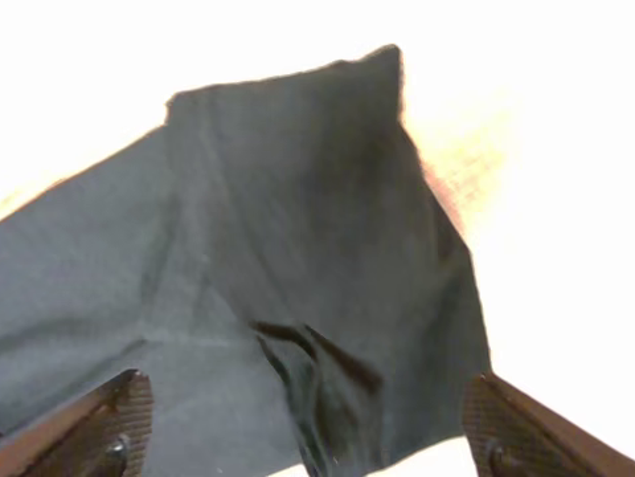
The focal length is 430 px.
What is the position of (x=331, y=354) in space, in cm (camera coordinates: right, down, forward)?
(0.7, 5.5, 20.6)

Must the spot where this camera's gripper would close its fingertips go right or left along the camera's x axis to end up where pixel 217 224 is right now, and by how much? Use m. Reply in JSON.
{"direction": "left", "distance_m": 0.043}

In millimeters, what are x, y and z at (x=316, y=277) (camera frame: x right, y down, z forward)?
(0, 18, 200)

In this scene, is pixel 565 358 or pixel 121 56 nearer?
pixel 121 56

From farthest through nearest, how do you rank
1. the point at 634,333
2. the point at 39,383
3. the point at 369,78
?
the point at 39,383
the point at 634,333
the point at 369,78

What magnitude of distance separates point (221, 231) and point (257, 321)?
0.046m

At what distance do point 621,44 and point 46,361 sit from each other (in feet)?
0.992

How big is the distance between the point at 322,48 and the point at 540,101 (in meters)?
0.091

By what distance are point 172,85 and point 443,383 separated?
0.186m

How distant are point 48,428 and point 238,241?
135 mm

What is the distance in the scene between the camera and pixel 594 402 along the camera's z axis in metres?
0.211

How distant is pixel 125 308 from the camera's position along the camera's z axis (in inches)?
8.42

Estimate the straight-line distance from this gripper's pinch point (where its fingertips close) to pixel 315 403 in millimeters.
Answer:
126

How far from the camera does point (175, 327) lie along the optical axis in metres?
0.203

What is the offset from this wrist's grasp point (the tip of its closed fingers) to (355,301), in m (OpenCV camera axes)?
(0.020, -0.005, 0.106)

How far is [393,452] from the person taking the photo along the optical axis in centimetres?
22.1

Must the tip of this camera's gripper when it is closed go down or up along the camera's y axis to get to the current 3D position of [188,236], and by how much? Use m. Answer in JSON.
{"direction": "up", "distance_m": 0.035}

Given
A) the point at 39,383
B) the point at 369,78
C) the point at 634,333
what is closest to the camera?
the point at 369,78

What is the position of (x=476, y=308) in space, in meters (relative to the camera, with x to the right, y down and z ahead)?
(0.073, 0.032, 0.198)

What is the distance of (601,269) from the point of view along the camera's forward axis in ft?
0.630

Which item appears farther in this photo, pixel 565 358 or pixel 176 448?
pixel 176 448

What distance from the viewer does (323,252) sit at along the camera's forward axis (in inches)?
7.76

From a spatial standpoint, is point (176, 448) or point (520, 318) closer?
point (520, 318)

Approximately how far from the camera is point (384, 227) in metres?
0.191

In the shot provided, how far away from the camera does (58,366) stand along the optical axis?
225mm

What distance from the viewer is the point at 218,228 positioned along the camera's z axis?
19.5 centimetres

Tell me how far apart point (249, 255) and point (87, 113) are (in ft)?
0.318
